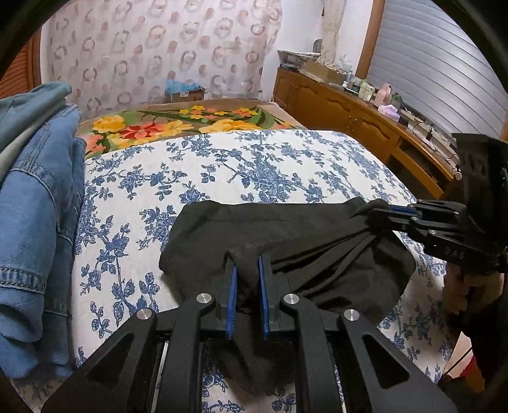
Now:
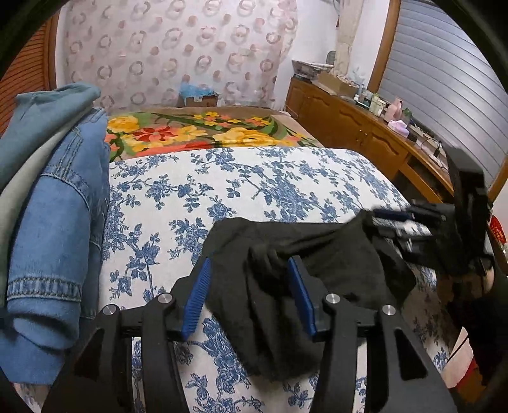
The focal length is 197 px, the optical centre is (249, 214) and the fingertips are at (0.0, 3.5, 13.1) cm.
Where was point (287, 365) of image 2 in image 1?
[264, 366]
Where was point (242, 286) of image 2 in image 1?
[211, 275]
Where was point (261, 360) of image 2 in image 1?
[231, 361]
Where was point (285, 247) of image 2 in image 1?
[261, 232]
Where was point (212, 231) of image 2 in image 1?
[179, 216]
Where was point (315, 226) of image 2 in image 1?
[297, 207]
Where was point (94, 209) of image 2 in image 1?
[63, 201]
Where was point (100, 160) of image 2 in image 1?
[69, 153]
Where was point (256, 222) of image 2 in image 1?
[228, 205]
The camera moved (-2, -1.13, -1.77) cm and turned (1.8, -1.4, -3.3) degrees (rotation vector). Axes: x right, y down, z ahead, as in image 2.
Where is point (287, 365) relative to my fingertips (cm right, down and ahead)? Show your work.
Same point in image 1: (264, 366)
Lens distortion: too large to triangulate
Depth by eye ~ 11.1 cm
Right of the camera ~ 2.8 cm
Down from the camera ~ 11.1 cm
From the fingertips = (right, down, depth) - fingertips = (2.8, 11.1, 11.1) - (0.0, 3.5, 13.1) = (2.8, 7.6, -2.0) cm
Would the fingertips close on that exact spot? no
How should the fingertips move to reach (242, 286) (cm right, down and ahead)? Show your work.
Same point in image 1: (211, 275)
Lens distortion: small
Without the rotation = (211, 275) rotated by (-1.8, 1.4, 3.3) degrees = (212, 279)
Shift in x = 212 - 242 = -30 px
Pixels from centre = 212 - 249 = -37 px
Depth = (focal length * move right - pixels from centre * move ahead) / shift = (197 * (-2) - (-37) * (-1.77)) / (-30) = (-394 - 65.49) / (-30) = -459.49 / (-30) = 15.3 cm
Right of the camera ~ -0.5 cm
Down from the camera ~ 5.8 cm
From the fingertips = (right, down, depth) - fingertips = (-0.5, 5.8, 15.3) - (0.0, 3.5, 13.1) = (-0.5, 2.3, 2.2) cm
Would the fingertips close on that exact spot? no
